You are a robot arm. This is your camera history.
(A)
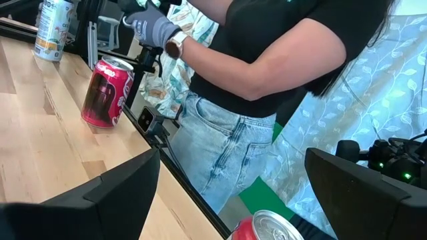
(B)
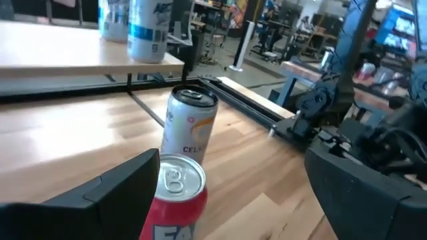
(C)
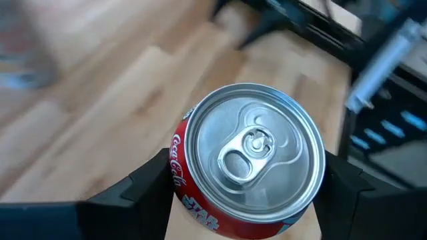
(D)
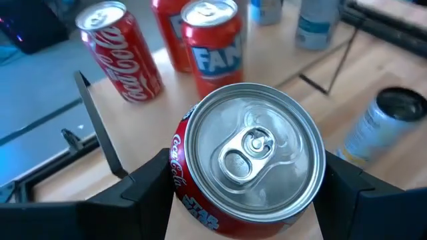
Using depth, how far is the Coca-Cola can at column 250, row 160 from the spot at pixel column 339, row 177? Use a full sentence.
The 3D distance between the Coca-Cola can at column 250, row 160 and the spot at pixel column 339, row 177 comes to 31 mm.
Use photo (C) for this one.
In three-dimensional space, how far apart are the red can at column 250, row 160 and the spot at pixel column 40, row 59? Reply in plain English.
Straight-line distance, the red can at column 250, row 160 to the spot at pixel column 40, row 59: 265 mm.
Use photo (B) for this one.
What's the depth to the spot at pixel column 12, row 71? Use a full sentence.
The distance between the lens and the spot at pixel column 12, row 71 is 221 mm.
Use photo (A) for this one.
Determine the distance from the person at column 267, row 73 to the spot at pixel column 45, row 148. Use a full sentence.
In the real scene, the person at column 267, row 73 and the spot at pixel column 45, row 148 are separated by 382 mm, point to point.
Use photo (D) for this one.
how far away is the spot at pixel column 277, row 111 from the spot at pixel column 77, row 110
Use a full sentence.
A straight line from the spot at pixel column 77, row 110 to the spot at pixel column 277, row 111 would be 2044 mm long.
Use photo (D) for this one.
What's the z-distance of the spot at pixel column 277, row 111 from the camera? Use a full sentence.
The camera is separated from the spot at pixel column 277, row 111 by 94 mm.
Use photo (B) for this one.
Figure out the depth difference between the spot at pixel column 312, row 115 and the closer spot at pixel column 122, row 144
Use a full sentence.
The depth gap between the spot at pixel column 122, row 144 and the farther spot at pixel column 312, row 115 is 96 mm.
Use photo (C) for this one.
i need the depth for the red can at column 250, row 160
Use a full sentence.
The red can at column 250, row 160 appears at a camera distance of 82 mm.
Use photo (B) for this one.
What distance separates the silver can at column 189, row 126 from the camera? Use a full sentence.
From where the picture was taken, the silver can at column 189, row 126 is about 234 mm away.
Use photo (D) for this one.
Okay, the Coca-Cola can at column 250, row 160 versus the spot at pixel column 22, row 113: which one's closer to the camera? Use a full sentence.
Between the Coca-Cola can at column 250, row 160 and the spot at pixel column 22, row 113, the one more in the foreground is the Coca-Cola can at column 250, row 160.
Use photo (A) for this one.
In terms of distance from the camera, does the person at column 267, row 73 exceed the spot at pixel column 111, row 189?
Yes.
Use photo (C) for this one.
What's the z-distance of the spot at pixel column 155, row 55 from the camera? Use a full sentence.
The camera is separated from the spot at pixel column 155, row 55 by 324 mm.
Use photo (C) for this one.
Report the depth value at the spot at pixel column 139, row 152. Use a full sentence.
In camera coordinates, the spot at pixel column 139, row 152 has a depth of 253 mm.
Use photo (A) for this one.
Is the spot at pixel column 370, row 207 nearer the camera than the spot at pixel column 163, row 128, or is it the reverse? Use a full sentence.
Of the spot at pixel column 370, row 207 and the spot at pixel column 163, row 128, the shallower in depth is the spot at pixel column 370, row 207.
